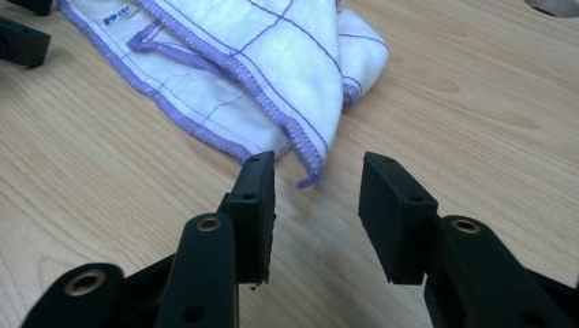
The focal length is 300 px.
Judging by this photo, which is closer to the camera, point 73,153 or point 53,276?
point 53,276

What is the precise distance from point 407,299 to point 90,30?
0.829 ft

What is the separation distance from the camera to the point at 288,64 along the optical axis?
0.489 ft

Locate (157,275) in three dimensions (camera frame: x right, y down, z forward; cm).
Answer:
(-2.8, 2.4, 6.3)

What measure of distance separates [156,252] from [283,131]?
0.265 ft

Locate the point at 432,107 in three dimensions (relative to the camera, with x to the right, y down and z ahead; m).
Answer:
(0.089, -0.035, 0.183)

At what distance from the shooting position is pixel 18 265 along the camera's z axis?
122 mm

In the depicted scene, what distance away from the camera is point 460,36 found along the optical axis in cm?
22.7

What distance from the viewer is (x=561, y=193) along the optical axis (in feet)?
0.504

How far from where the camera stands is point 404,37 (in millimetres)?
222

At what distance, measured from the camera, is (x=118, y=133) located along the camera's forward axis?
0.161 m

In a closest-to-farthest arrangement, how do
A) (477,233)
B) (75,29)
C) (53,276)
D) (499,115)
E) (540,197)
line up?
(477,233) → (53,276) → (540,197) → (499,115) → (75,29)

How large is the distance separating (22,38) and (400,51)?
23.7 cm

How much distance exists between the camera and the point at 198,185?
14.7 cm

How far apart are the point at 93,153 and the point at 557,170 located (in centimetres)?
24.9

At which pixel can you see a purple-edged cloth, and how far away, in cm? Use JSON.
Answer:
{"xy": [273, 75], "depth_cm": 14.9}

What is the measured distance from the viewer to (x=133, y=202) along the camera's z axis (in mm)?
140

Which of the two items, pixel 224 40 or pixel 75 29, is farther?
pixel 75 29
